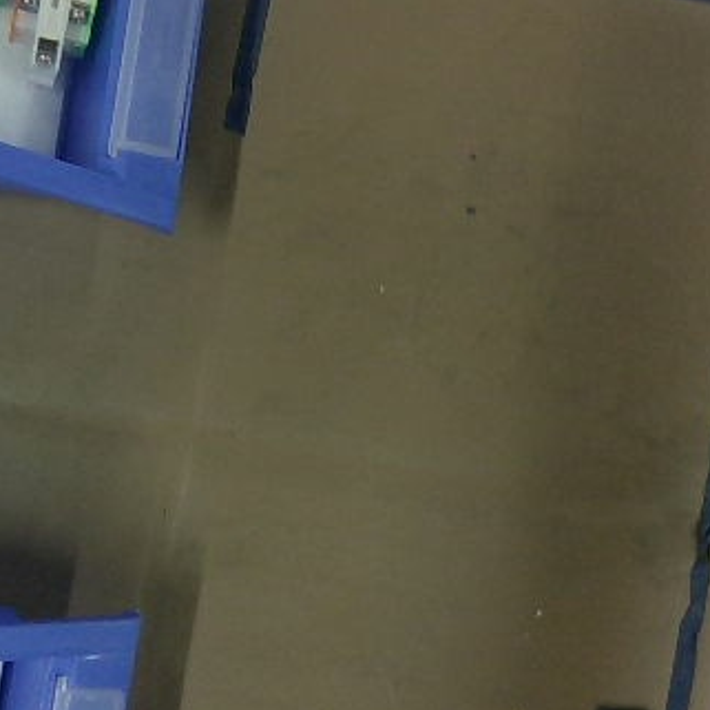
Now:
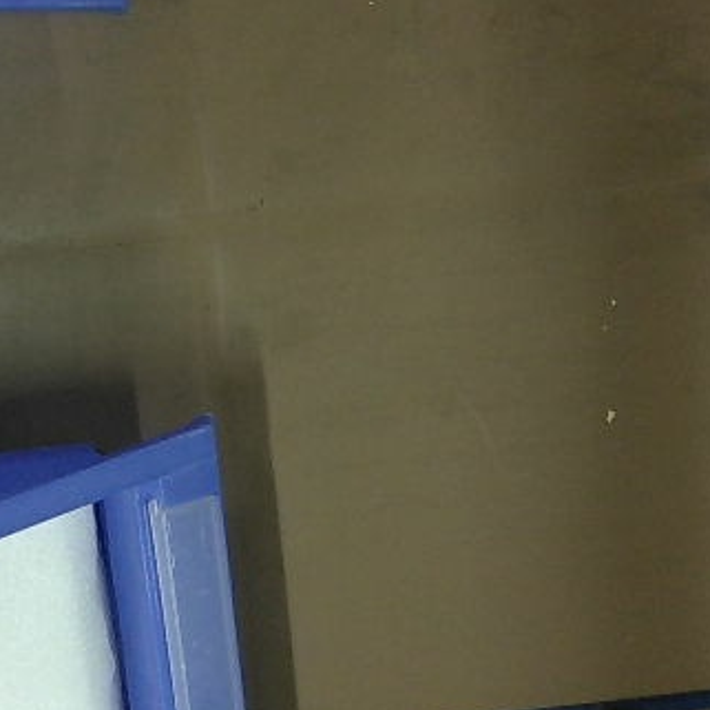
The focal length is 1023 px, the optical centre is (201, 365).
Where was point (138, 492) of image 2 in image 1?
[52, 664]
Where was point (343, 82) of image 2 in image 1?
[341, 347]
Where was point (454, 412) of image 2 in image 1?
[367, 678]
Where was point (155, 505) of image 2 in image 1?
[64, 683]
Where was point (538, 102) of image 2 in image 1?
[507, 414]
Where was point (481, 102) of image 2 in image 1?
[457, 399]
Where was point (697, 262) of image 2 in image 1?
[621, 598]
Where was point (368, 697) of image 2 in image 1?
out of view
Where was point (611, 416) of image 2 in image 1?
out of view
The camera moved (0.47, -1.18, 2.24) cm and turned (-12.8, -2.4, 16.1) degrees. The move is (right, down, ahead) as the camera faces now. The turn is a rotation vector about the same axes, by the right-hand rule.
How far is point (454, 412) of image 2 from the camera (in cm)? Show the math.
Same point in image 1: (367, 678)
Lens distortion: small
With the camera's turn undone = (367, 678) rotated by (12.8, 2.4, -16.1) degrees = (451, 383)
Parallax in y = 383 - 412 = -29 px
Pixels from centre = 383 - 365 = 18 px
Depth = (focal length * move down - pixels from centre * move ahead) / parallax = (1023 * (-1.18) - 18 * 2.24) / (-29) = (-1207.14 - 40.32) / (-29) = -1247.46 / (-29) = 43.0 cm
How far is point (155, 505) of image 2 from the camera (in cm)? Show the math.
Same point in image 1: (64, 683)
Lens distortion: small
With the camera's turn undone = (64, 683) rotated by (12.8, 2.4, -16.1) degrees = (170, 465)
Parallax in y = 465 - 505 = -40 px
Pixels from centre = 465 - 365 = 100 px
Depth = (focal length * move down - pixels from centre * move ahead) / parallax = (1023 * (-1.18) - 100 * 2.24) / (-40) = (-1207.14 - 224) / (-40) = -1431.14 / (-40) = 35.8 cm
